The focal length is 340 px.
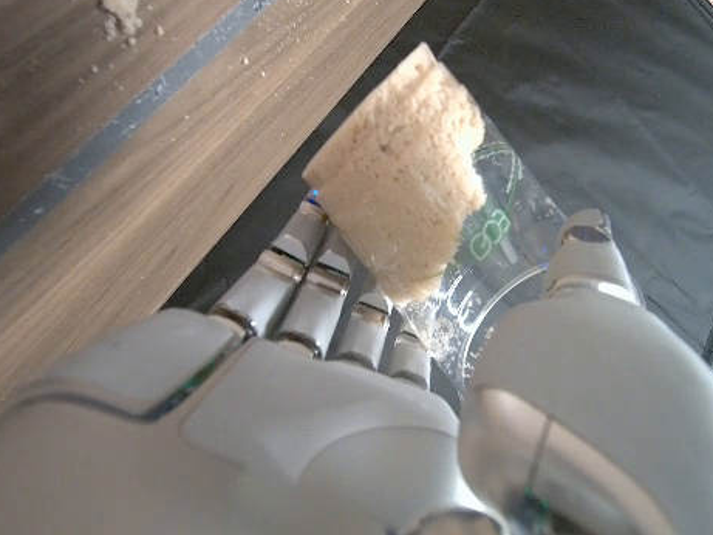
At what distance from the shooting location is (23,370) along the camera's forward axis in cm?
26.6

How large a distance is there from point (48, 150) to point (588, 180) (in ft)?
2.511

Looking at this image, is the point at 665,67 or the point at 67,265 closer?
the point at 67,265

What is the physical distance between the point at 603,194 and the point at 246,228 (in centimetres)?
66.8

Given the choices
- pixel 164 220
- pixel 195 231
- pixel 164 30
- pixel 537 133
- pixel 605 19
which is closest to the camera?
pixel 164 30

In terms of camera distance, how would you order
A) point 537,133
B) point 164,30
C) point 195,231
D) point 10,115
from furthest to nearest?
point 537,133 > point 195,231 > point 164,30 > point 10,115

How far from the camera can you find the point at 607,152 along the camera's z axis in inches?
25.98

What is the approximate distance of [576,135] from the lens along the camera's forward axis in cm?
64.8

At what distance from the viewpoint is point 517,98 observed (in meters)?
0.629

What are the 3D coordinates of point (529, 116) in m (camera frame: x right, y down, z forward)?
(0.331, -0.264, 0.629)

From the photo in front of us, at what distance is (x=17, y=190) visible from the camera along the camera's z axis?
172 millimetres

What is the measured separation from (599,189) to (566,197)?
3.39 inches

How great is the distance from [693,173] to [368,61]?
2.512 ft

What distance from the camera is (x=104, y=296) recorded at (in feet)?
0.979

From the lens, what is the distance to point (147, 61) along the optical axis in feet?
0.614

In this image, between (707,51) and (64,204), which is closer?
(64,204)

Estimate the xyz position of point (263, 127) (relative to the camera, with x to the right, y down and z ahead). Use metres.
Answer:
(-0.090, -0.129, 0.362)

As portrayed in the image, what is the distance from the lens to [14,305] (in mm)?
217

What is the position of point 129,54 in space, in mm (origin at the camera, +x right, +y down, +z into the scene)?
(-103, -90, 175)

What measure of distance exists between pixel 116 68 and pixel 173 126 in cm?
6.3

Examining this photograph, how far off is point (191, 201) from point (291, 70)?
5.68 inches

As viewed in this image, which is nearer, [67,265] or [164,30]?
[164,30]

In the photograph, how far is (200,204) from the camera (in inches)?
13.69
